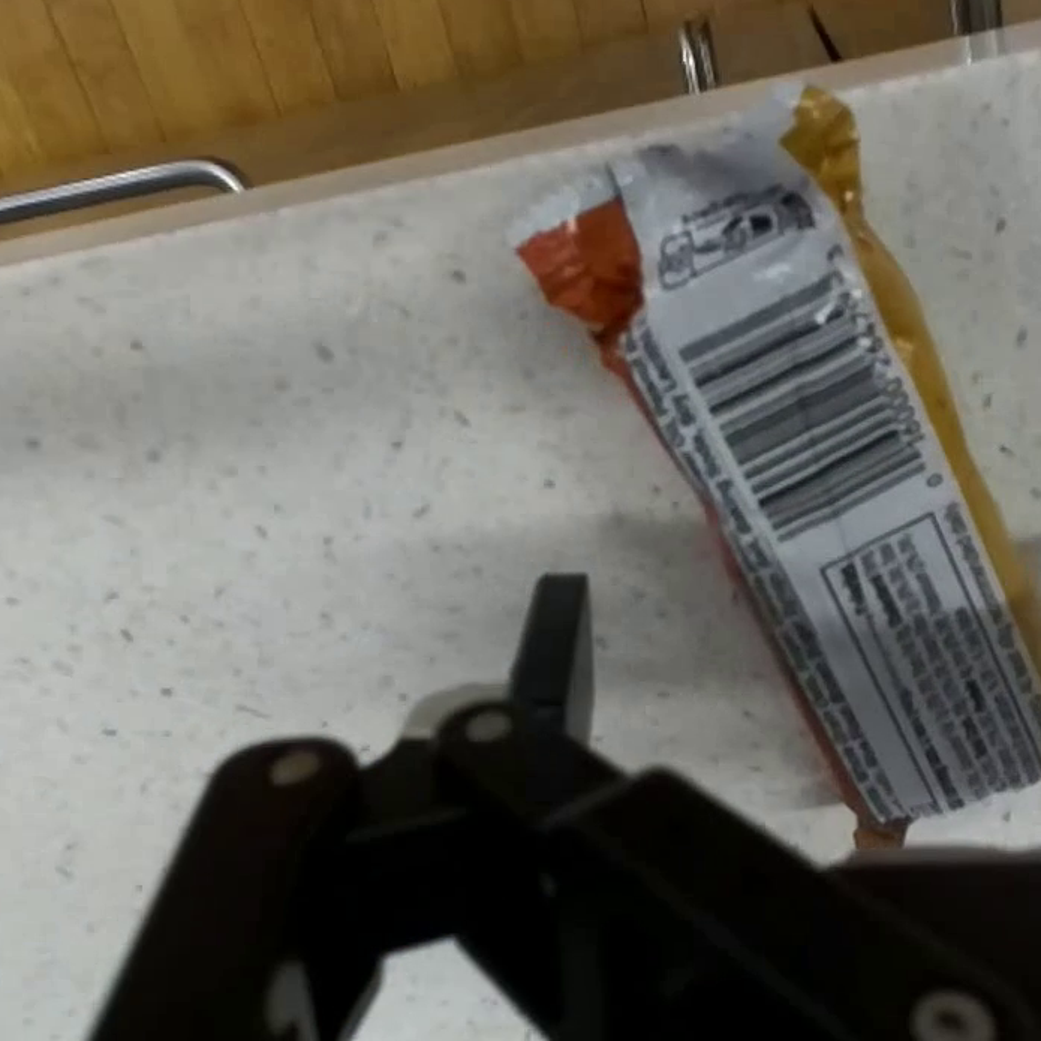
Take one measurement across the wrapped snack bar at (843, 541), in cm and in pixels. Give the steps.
Real span ≈ 11.3 cm
Edges: (665, 143), (962, 807)
Span in the image = √((962 − 665)² + (807 − 143)²) = 727 px
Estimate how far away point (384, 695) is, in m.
0.21
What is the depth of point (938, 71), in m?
0.15
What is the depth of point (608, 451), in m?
0.18
